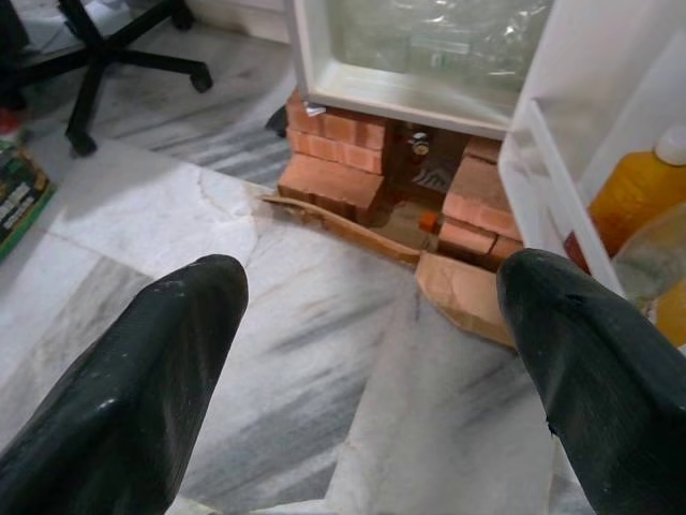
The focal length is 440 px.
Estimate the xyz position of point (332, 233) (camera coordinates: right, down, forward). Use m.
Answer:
(-0.029, -0.050, 0.938)

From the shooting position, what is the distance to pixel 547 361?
7.9 cm

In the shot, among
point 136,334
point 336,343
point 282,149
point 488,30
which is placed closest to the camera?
point 136,334

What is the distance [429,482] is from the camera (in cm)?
69.7

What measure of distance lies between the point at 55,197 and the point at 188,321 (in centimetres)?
121.8

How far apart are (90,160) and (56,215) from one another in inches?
6.79

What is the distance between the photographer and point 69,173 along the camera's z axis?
43.32 inches

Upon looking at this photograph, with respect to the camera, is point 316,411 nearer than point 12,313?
Yes

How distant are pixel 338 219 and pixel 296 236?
112 mm

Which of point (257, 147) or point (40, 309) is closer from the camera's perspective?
point (40, 309)

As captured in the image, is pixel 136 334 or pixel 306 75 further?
pixel 306 75

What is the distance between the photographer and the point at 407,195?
3.154ft

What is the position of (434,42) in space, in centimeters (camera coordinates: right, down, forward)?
(14.4, -35.0, 70.9)

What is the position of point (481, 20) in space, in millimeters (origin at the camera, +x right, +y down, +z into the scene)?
(204, -356, 654)

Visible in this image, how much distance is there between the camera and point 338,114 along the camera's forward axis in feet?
2.652

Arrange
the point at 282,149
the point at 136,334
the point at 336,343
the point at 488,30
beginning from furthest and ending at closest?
the point at 282,149 > the point at 336,343 > the point at 488,30 > the point at 136,334

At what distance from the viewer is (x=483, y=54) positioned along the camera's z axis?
696 mm

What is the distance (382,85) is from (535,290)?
2.457 feet

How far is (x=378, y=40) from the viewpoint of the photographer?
742 millimetres

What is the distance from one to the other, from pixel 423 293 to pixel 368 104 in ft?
1.204

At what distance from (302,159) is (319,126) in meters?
0.112

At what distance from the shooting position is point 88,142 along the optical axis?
3.613ft

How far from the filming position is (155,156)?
110.3cm
